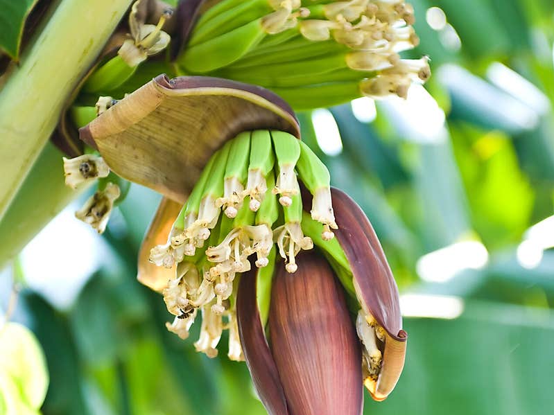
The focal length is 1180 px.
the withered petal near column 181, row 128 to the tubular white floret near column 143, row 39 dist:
8.2 centimeters
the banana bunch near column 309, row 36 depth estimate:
88.9 centimeters
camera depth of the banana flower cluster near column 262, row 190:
80.9 centimeters
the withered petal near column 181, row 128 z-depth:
83.7 centimeters
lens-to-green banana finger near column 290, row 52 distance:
92.5 centimeters
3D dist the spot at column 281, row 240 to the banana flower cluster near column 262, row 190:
3.8 centimeters
